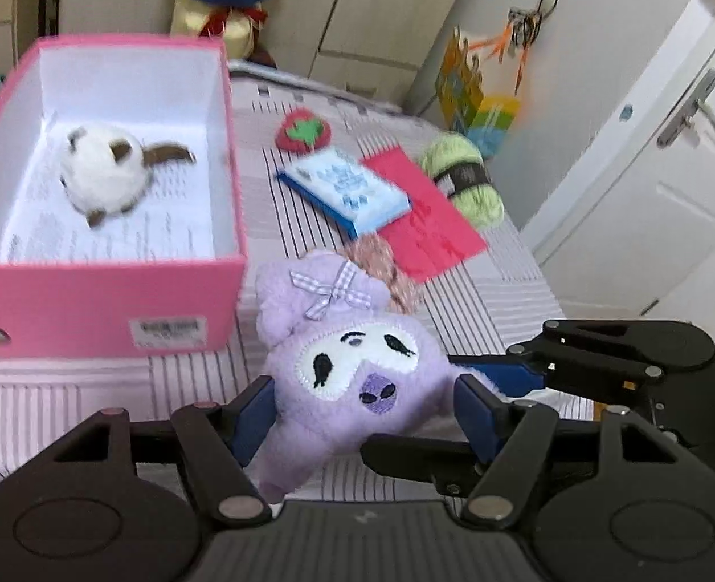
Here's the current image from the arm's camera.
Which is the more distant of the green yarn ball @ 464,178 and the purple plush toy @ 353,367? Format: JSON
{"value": "green yarn ball"}
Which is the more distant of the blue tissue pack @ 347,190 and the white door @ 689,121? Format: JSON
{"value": "white door"}
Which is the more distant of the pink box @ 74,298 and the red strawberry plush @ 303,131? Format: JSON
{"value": "red strawberry plush"}
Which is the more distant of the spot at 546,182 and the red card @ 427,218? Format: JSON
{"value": "spot at 546,182"}
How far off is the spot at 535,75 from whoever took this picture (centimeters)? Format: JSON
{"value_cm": 81.5}
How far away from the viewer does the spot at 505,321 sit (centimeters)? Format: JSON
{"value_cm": 43.8}
